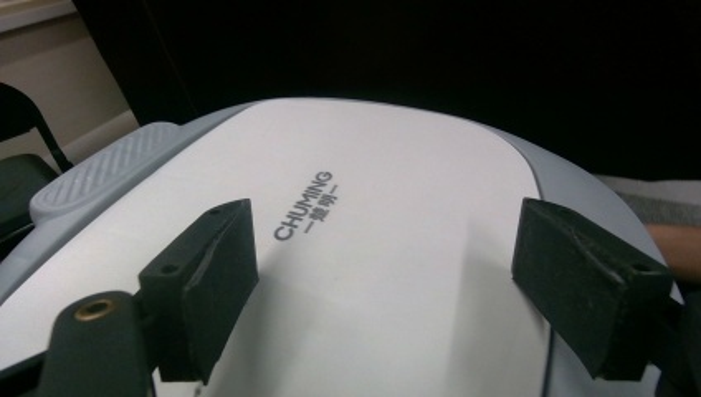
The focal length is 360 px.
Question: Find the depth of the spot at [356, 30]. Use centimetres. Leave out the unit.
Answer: 99.3

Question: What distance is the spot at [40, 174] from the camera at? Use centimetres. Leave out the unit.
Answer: 95.1

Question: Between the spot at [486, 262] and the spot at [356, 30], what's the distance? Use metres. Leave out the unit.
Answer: 1.012

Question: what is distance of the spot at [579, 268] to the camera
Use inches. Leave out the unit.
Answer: 2.8

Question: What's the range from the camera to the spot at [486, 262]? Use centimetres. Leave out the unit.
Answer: 10.4

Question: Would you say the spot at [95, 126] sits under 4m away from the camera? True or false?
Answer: true

